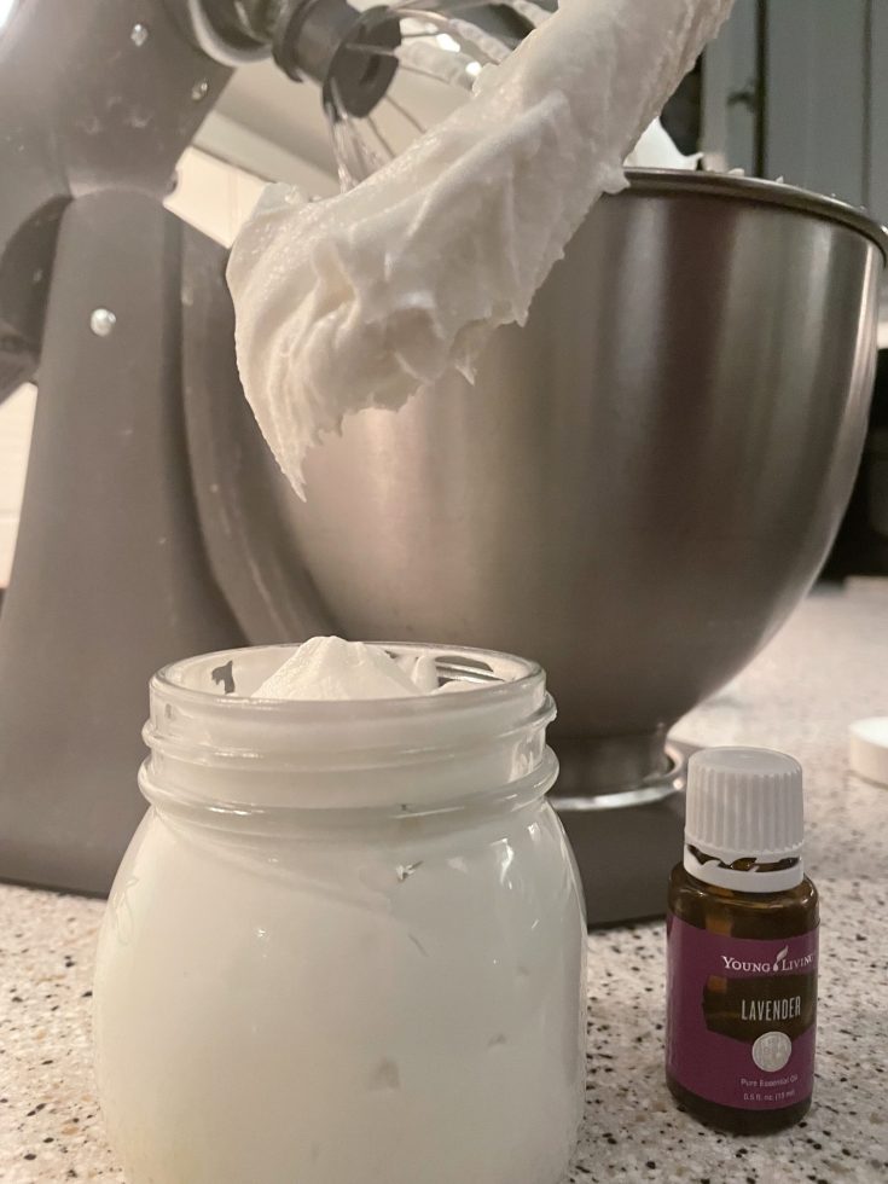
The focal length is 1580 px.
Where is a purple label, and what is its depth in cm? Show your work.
Location: (741, 1016)
Opposite edges: (714, 934), (770, 1108)
Span in the image = √((770 - 714)² + (1108 - 934)²) = 183 px
Physical span ≈ 3.4 cm
Distance from the camera = focal length × physical span / span in the image = 1580 × 3.4 / 183 = 29.4 cm
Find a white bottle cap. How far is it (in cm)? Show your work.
Location: (744, 817)
Opposite edges: (736, 748), (753, 891)
Span in the image = √((753 - 736)² + (891 - 748)²) = 144 px
Physical span ≈ 2.7 cm
Distance from the camera = focal length × physical span / span in the image = 1580 × 2.7 / 144 = 29.6 cm
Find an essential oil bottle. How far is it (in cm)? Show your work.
Location: (742, 947)
Opposite edges: (742, 748), (742, 1132)
Span in the image = 1132 - 748 = 384 px
Physical span ≈ 7.1 cm
Distance from the camera = focal length × physical span / span in the image = 1580 × 7.1 / 384 = 29.2 cm
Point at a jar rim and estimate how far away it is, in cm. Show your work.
Location: (346, 733)
Opposite edges: (143, 733), (549, 723)
Span in the image = √((549 - 143)² + (733 - 723)²) = 406 px
Physical span ≈ 7.0 cm
Distance from the camera = focal length × physical span / span in the image = 1580 × 7.0 / 406 = 27.2 cm
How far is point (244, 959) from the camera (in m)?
0.26
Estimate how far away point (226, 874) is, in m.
0.27
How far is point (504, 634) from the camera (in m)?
0.38
